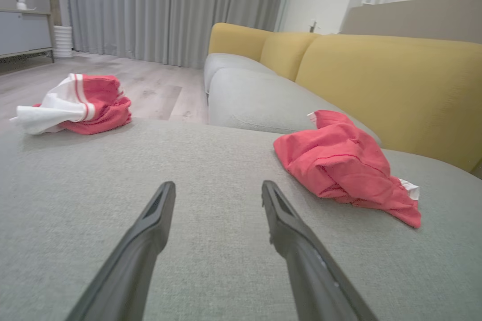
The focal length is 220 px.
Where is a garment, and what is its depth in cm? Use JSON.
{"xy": [333, 157], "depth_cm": 24.4}
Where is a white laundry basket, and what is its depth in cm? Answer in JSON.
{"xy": [63, 31], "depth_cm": 248.2}
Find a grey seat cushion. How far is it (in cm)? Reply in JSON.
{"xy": [258, 101], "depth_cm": 77.1}
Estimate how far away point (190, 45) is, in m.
3.331
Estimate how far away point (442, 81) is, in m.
0.606
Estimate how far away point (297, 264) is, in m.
0.070
